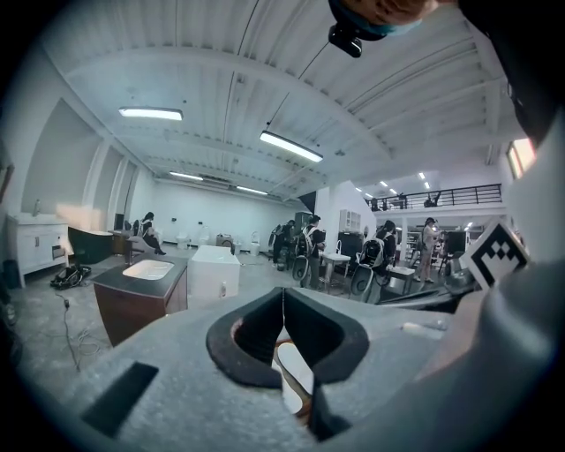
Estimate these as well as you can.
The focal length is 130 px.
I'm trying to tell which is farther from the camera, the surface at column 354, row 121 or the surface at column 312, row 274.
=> the surface at column 312, row 274
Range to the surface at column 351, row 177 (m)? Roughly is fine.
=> 3.0 metres
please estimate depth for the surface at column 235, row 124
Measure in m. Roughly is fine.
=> 2.0 metres
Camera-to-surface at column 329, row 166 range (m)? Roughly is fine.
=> 3.1 metres
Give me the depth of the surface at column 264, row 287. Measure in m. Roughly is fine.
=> 2.5 metres
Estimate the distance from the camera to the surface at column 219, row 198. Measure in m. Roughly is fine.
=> 4.6 metres
